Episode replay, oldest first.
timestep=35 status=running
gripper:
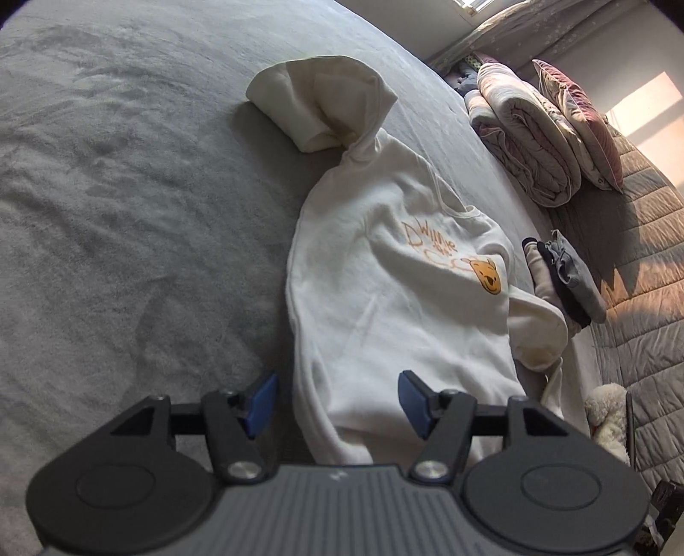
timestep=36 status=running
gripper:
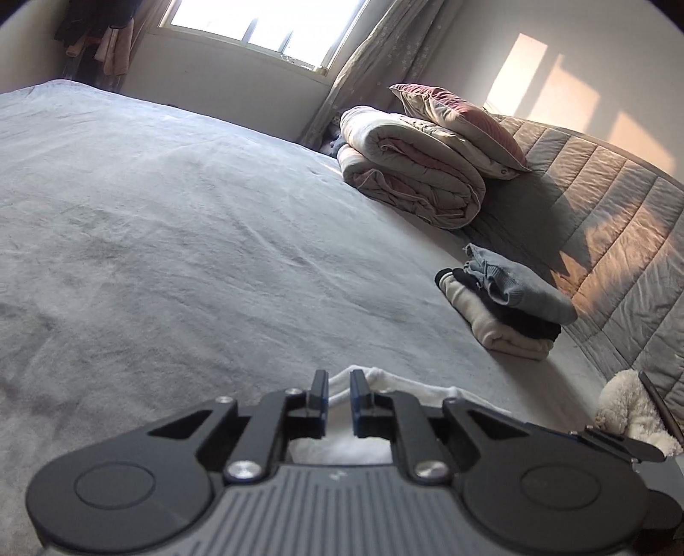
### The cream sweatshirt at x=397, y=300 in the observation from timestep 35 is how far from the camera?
about 25.7 centimetres

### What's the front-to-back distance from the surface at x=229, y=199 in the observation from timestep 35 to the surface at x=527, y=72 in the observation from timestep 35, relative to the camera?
about 141.9 centimetres

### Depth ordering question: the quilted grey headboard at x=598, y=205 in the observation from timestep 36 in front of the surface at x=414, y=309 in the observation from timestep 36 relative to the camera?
nope

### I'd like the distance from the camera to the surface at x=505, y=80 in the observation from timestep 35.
about 88.8 centimetres

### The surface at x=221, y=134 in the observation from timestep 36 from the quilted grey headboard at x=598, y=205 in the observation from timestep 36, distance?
about 122.1 centimetres

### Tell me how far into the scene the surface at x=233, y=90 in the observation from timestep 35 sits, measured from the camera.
about 25.5 centimetres

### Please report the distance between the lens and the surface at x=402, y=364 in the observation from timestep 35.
about 21.2 centimetres

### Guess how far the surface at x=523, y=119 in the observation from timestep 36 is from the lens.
about 109.2 centimetres

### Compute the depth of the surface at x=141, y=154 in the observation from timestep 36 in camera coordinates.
about 45.9 centimetres

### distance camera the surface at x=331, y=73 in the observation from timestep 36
about 192.2 centimetres

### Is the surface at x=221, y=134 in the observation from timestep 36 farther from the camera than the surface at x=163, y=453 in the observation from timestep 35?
yep

